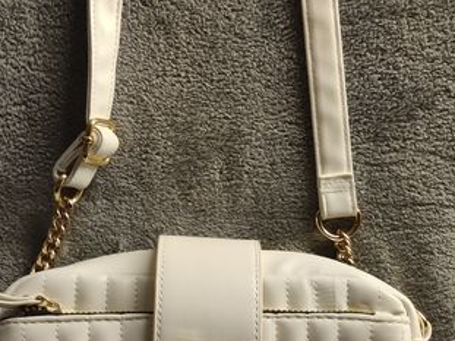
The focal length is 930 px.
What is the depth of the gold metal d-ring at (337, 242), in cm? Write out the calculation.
Endpoints: (352, 219), (352, 265)
Real size ~ 2.5 cm
Size in the image = 265 - 219 = 46 px
Distance = focal length * real size / size in the image = 930 * 2.5 / 46 = 50.5 cm
